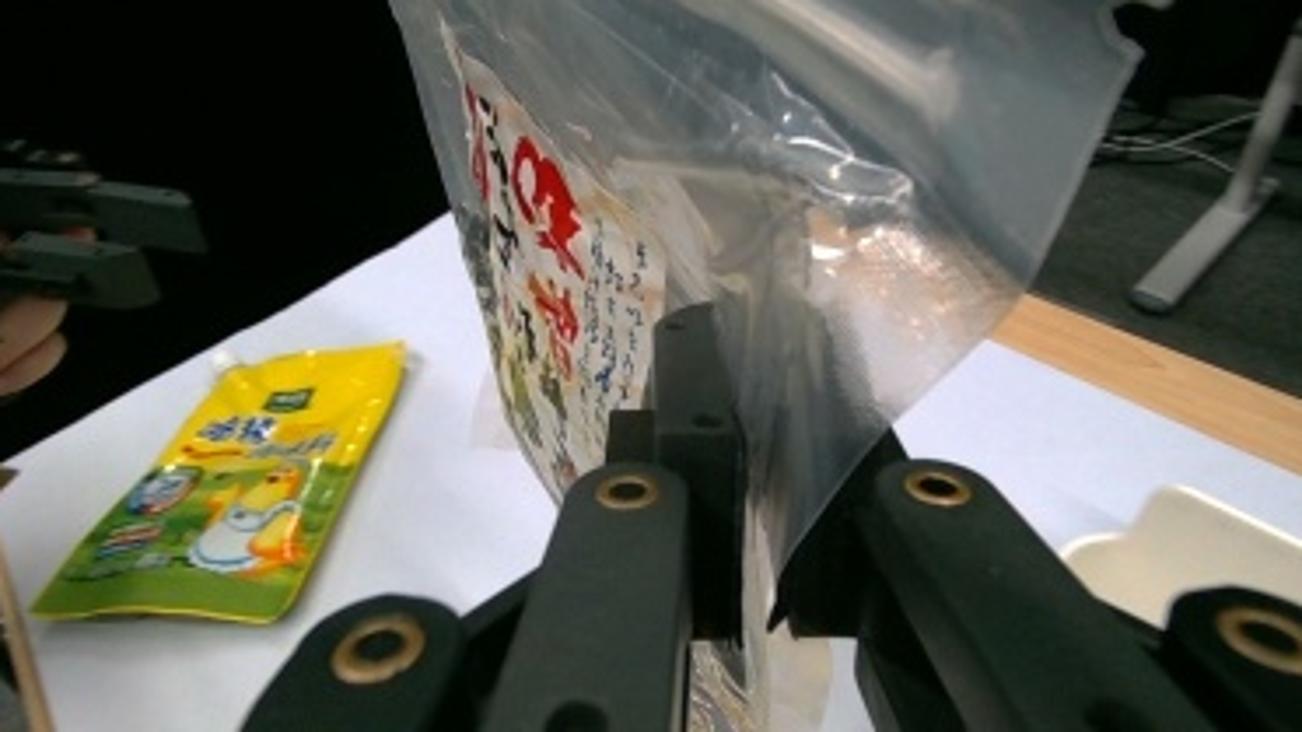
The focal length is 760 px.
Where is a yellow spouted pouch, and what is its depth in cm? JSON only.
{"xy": [201, 548], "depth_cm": 40.9}
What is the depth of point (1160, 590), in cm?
30.8
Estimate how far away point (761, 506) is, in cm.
8.4
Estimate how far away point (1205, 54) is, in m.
1.792
